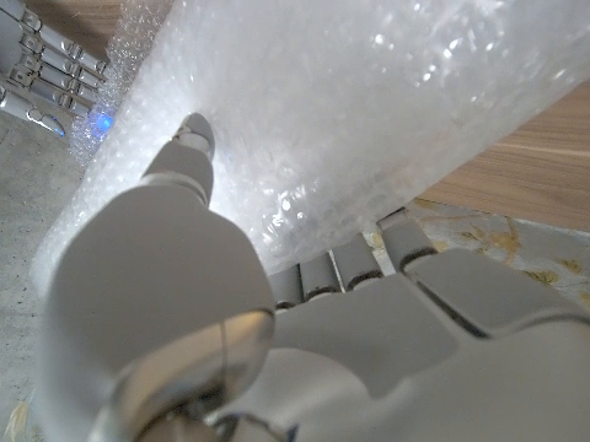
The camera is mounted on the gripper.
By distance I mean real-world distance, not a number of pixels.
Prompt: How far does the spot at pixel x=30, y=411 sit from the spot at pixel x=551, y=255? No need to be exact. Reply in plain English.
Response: The actual distance between the spot at pixel x=551, y=255 and the spot at pixel x=30, y=411 is close to 43 inches.

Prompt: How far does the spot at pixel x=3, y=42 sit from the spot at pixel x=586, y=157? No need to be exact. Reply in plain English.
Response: The actual distance between the spot at pixel x=586, y=157 and the spot at pixel x=3, y=42 is close to 26 inches.

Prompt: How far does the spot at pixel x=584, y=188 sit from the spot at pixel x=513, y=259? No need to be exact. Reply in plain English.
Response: The actual distance between the spot at pixel x=513, y=259 and the spot at pixel x=584, y=188 is close to 4 inches.

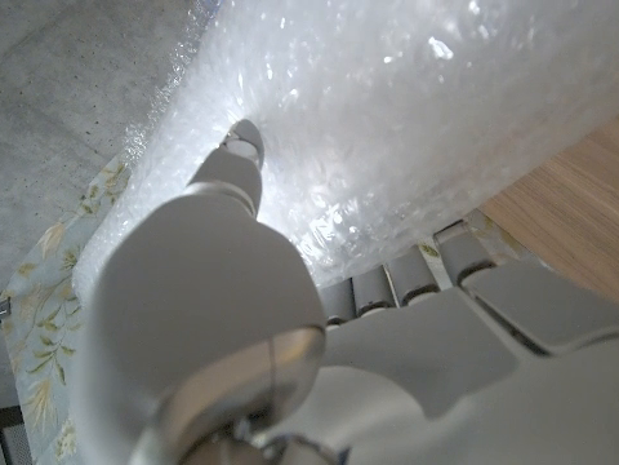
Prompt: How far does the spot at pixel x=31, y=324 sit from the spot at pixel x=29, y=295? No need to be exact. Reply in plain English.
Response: The actual distance between the spot at pixel x=29, y=295 and the spot at pixel x=31, y=324 is close to 3 inches.

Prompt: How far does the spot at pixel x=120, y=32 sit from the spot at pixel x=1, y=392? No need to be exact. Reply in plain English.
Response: The actual distance between the spot at pixel x=1, y=392 and the spot at pixel x=120, y=32 is close to 51 inches.

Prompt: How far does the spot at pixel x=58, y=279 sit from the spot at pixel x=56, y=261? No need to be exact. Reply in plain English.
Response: The actual distance between the spot at pixel x=56, y=261 and the spot at pixel x=58, y=279 is close to 2 inches.

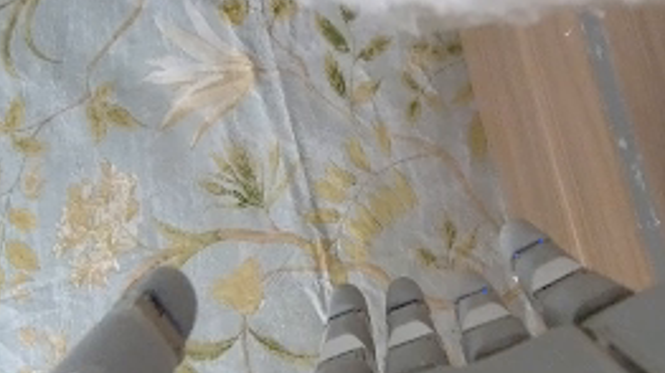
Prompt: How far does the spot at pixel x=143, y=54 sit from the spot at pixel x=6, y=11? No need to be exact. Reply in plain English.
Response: The actual distance between the spot at pixel x=6, y=11 and the spot at pixel x=143, y=54 is close to 6 inches.

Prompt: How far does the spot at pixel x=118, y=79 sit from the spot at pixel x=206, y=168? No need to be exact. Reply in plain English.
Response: The actual distance between the spot at pixel x=206, y=168 and the spot at pixel x=118, y=79 is close to 4 inches.

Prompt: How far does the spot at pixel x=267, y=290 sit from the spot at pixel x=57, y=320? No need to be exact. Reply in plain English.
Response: The actual distance between the spot at pixel x=57, y=320 and the spot at pixel x=267, y=290 is close to 7 inches.

